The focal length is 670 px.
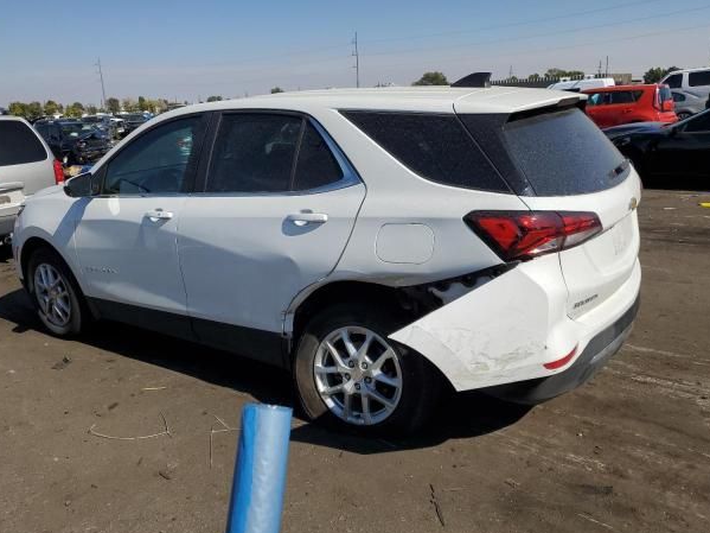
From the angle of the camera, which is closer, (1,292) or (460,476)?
(460,476)

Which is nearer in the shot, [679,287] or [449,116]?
[449,116]

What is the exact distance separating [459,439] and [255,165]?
1.82 meters

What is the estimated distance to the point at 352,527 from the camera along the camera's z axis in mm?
2771

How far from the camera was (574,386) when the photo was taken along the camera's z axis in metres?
3.03

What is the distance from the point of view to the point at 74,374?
175 inches

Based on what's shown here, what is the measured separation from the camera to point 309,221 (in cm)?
330

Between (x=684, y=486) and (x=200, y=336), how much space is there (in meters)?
2.66

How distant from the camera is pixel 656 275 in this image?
6107 mm

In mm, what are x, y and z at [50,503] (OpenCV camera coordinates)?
(-1381, 1074, 3003)

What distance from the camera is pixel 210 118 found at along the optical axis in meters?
3.90

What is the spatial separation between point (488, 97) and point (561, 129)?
42cm

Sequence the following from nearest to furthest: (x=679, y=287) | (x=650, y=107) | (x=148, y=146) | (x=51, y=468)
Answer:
(x=51, y=468) < (x=148, y=146) < (x=679, y=287) < (x=650, y=107)

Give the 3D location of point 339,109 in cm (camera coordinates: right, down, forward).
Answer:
(-8, -79, 337)

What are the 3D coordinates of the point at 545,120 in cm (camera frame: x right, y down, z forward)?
(94, -72, 328)

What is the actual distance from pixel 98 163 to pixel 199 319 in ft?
4.79

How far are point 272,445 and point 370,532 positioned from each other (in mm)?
1553

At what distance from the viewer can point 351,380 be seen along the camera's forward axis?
3345mm

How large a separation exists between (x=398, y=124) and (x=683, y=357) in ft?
8.30

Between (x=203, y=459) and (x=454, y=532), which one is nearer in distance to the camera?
(x=454, y=532)

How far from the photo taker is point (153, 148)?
4.24 m

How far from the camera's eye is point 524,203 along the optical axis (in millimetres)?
2816

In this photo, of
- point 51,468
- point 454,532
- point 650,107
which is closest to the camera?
point 454,532
